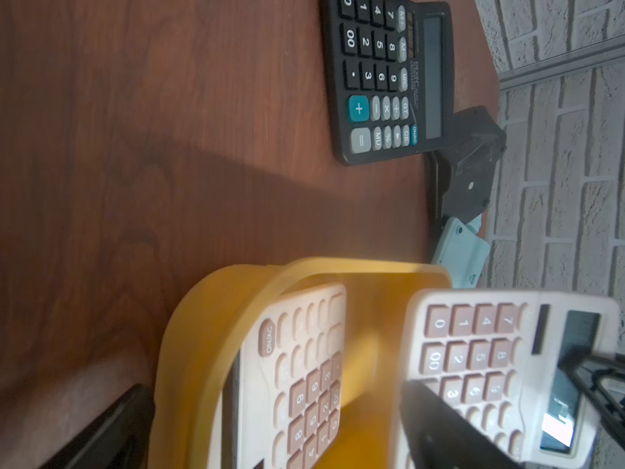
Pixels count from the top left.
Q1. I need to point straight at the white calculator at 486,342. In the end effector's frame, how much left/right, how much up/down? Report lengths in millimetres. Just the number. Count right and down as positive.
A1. [130, 39]

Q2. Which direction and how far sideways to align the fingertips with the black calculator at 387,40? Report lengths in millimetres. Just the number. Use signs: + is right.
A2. 85

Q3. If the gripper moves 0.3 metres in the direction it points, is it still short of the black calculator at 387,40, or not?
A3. No.

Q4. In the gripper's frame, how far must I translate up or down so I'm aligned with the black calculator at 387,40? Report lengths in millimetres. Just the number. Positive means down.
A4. -127

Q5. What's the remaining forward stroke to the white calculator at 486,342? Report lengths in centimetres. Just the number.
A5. 5.7

